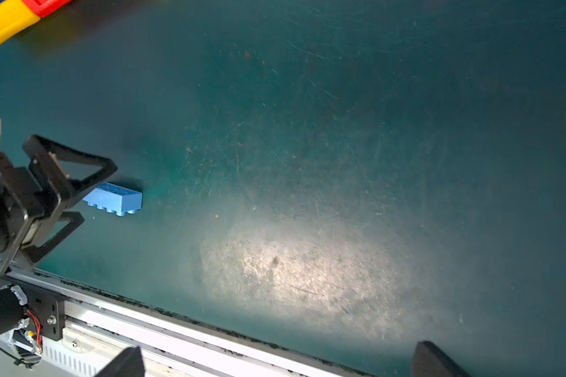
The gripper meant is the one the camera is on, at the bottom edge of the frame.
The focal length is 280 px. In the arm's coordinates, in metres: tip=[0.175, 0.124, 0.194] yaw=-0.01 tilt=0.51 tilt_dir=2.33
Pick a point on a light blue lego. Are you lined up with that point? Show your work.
Light blue lego: pixel (114, 198)
Going straight down, the gripper lands at: (334, 242)
Error right in the image ≈ -0.244 m
Error up in the image ≈ 0.035 m
Image right, in the arm's axes = (cos(yaw), sin(yaw)) = (cos(-0.01), sin(-0.01)) = (1.000, -0.010)
Image up, in the arm's axes = (-sin(yaw), cos(yaw)) = (0.010, 1.000)
Move = error right * image right + error up * image up = -0.244 * (1.000, -0.010) + 0.035 * (0.010, 1.000) = (-0.244, 0.037) m
Target = tip + move = (0.175, 0.124) + (-0.244, 0.037) = (-0.069, 0.161) m
Length of the move = sqrt((-0.244)^2 + 0.037^2) = 0.247 m
Lined up (within 0.02 m)? 0.247 >= 0.02, so no
